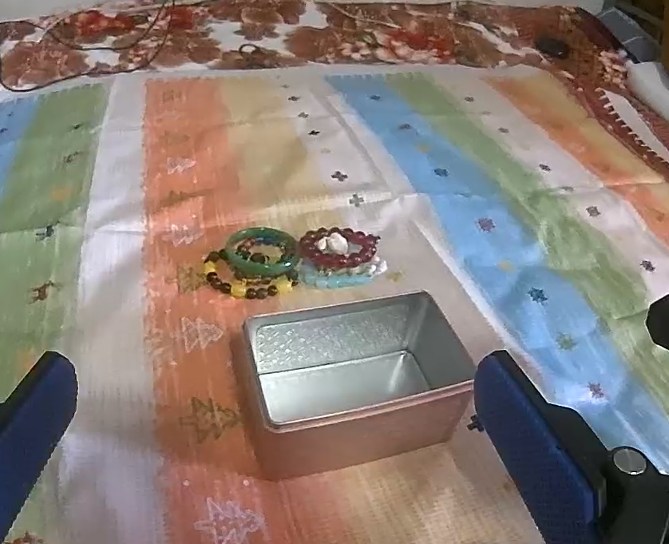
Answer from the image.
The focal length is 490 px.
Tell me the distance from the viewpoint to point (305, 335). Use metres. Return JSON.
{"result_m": 0.354}
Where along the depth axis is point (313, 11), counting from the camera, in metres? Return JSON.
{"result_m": 0.977}
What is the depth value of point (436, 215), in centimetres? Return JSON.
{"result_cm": 54.1}
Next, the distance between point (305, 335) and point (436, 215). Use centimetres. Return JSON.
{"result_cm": 25.4}
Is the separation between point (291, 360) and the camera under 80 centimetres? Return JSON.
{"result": true}
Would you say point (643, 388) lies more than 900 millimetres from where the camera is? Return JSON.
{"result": false}
